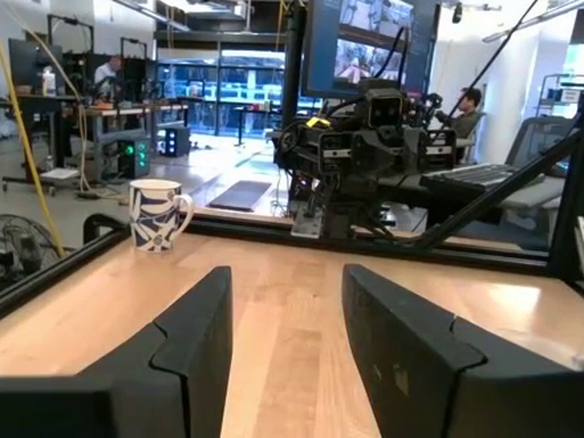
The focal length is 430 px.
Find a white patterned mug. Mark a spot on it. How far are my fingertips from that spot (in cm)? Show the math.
Where the fingertips would meet: at (285, 278), depth ≈ 11.0 cm
White patterned mug: at (157, 198), depth ≈ 65.8 cm
Forward = object depth − fingertip depth = 65.8 − 11.0 = 54.8 cm
Right of the fingertips ≈ -14.4 cm
Down from the fingertips ≈ -2.7 cm
Total distance = √(forward² + right² + down²) = √(54.8² + (-14.4)² + (-2.7)²) = 56.7 cm
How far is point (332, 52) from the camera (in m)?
1.196
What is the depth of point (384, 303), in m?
0.081
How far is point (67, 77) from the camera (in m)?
3.819
